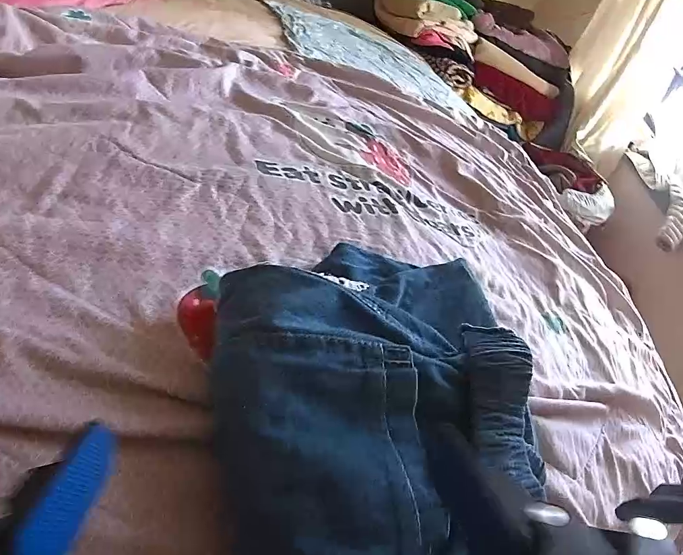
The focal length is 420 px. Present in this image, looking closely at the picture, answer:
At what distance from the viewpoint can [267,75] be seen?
0.433 meters

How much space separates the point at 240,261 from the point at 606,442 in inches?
13.03

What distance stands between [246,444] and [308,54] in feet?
2.443

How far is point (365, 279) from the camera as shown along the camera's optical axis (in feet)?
0.795

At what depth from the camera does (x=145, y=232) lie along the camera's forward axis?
0.703ft

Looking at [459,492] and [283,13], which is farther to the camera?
[283,13]

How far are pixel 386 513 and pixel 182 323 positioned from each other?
0.413ft

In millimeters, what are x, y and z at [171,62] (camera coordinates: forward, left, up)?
(364, 165, 230)

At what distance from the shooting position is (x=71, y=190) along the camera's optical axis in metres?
0.209

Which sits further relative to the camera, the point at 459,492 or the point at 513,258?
the point at 513,258

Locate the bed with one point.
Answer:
(4,176)

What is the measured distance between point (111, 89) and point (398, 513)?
0.366 m

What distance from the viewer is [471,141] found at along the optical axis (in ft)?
2.198

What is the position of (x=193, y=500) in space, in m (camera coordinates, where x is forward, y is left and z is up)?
(0.133, 0.054, -0.084)

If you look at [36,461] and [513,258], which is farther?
[513,258]

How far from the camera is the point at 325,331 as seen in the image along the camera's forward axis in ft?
0.522

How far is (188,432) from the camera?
0.486ft

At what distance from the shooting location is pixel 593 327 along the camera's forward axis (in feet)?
1.279
